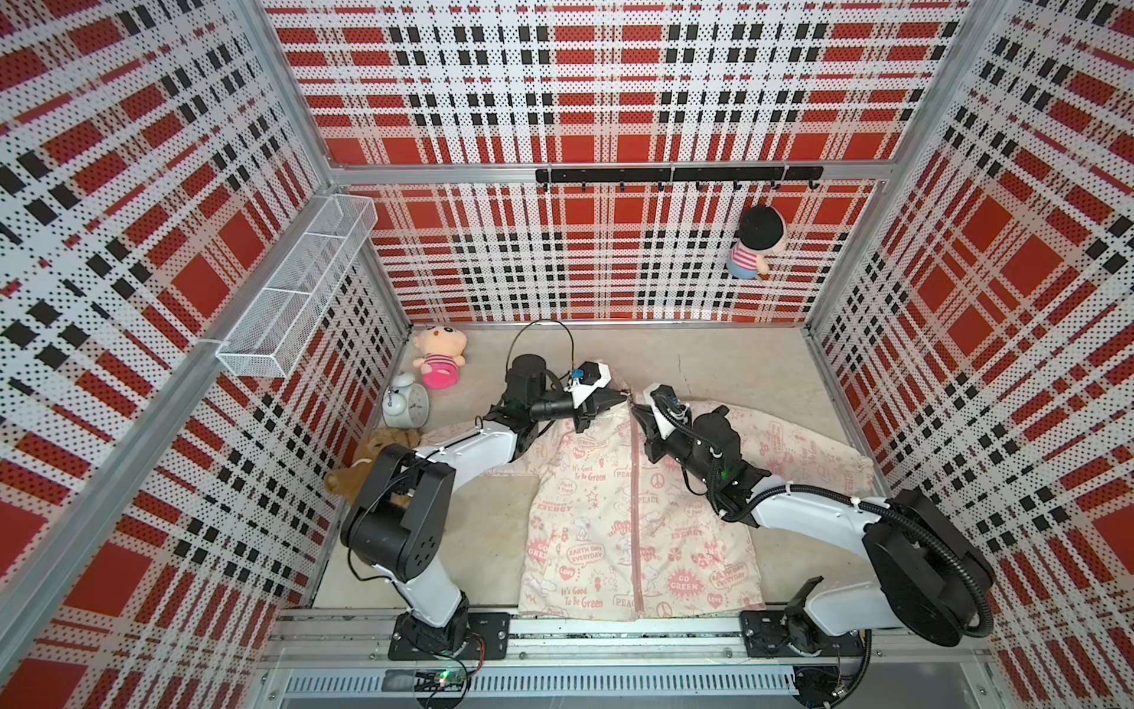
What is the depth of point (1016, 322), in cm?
67.9
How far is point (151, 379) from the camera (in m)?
0.559
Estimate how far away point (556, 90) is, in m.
0.808
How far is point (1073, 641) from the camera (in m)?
0.606
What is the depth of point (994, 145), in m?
0.719
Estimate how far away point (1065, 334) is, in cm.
61.1
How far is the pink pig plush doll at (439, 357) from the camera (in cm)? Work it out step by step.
Opposite edges: (439, 325), (439, 389)
Real size ≈ 16.7 cm
Size in the image = 389 − 325 = 64 px
Focal length ≈ 430 px
Depth = focal length × real size ÷ size in the image = 430 × 16.7 ÷ 64 = 112.2 cm
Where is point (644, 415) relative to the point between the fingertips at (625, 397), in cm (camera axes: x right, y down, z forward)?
3.2, 3.0, -2.5
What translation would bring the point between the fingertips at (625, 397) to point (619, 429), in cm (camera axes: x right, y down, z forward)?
-0.7, 6.8, 6.3
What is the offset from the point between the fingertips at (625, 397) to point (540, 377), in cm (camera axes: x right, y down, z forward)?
-14.6, -4.1, -10.3
